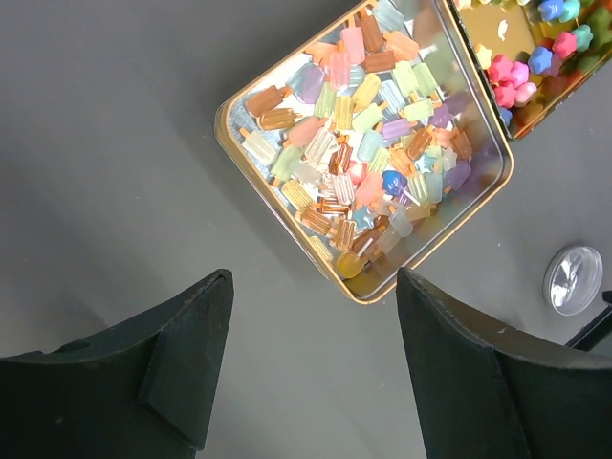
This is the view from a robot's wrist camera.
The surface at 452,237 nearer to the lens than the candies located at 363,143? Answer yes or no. No.
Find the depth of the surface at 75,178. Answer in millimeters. 252 mm or so.
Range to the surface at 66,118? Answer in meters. 0.244 m or so.
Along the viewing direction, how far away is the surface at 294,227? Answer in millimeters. Somewhere near 268 mm.
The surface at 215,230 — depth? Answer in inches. It's roughly 11.6 in from the lens.
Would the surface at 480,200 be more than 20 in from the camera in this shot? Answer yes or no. No.
